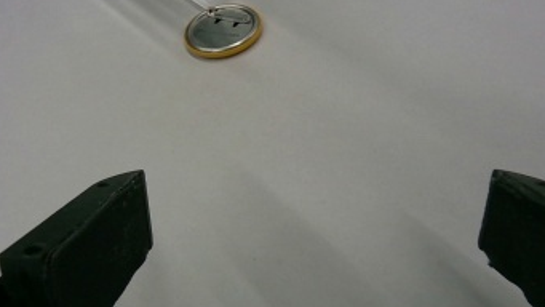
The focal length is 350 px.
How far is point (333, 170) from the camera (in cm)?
13.9
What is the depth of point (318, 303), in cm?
11.3
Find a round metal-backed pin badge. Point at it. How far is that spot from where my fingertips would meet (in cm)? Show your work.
Where the fingertips would meet: pixel (309, 178), depth ≈ 11.2 cm
Round metal-backed pin badge: pixel (222, 32), depth ≈ 19.1 cm
Ahead = object depth - fingertip depth = 19.1 - 11.2 = 7.9 cm
Right of the fingertips ≈ -4.1 cm
Down from the fingertips ≈ -7.5 cm
Total distance = sqrt(ahead^2 + right^2 + down^2) = sqrt(7.9^2 + (-4.1)^2 + (-7.5)^2) = 11.6 cm
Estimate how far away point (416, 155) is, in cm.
13.8
